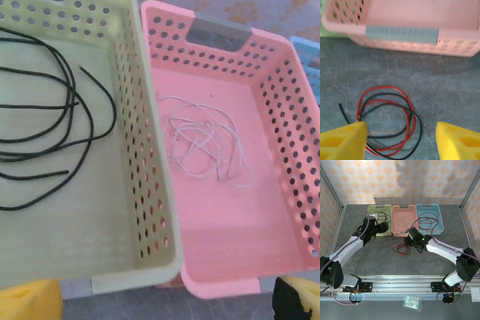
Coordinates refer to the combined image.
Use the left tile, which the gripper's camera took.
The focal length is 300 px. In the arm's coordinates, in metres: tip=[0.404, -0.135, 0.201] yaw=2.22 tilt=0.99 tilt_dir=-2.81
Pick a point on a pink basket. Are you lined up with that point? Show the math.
Pink basket: pixel (226, 284)
Going straight down, the gripper lands at: (70, 318)
Offset right in the image ≈ 0.094 m
Offset up in the image ≈ 0.021 m
Image right, in the arm's axes = (cos(yaw), sin(yaw)) = (cos(2.22), sin(2.22)) = (-0.605, 0.797)
Image up, in the arm's axes = (-sin(yaw), cos(yaw)) = (-0.797, -0.605)
Move = offset right · image right + offset up · image up = 0.094 · (-0.605, 0.797) + 0.021 · (-0.797, -0.605) = (-0.074, 0.062) m
Goal = tip + move = (0.404, -0.135) + (-0.074, 0.062) = (0.330, -0.073) m
Distance to move = √((-0.074)² + 0.062²) = 0.097 m
Lined up (within 0.02 m)? 0.097 ≥ 0.02, so no
